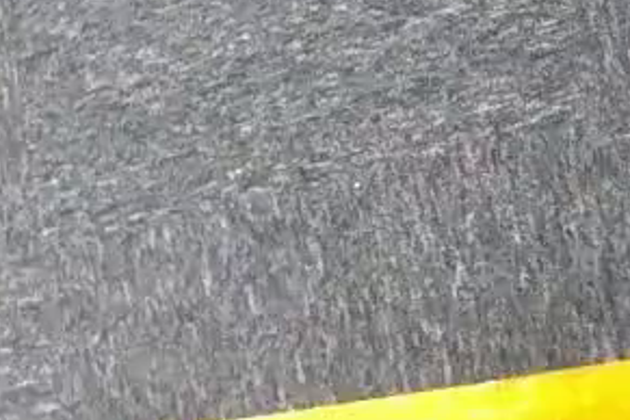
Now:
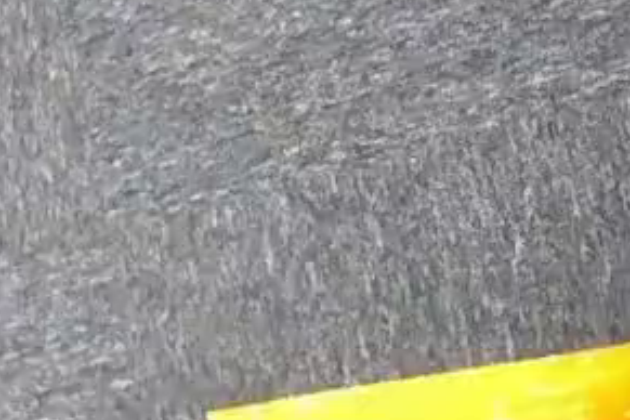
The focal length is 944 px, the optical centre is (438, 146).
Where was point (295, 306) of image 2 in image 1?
[232, 329]
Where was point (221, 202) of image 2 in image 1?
[161, 222]
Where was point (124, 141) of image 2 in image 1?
[62, 159]
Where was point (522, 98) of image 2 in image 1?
[468, 126]
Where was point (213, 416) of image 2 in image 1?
out of view
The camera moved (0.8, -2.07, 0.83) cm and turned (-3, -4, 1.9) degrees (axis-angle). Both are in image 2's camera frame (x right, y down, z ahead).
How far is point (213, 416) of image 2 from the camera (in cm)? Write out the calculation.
Same point in image 1: out of view, so can't triangulate
Estimated depth ≈ 86.4 cm
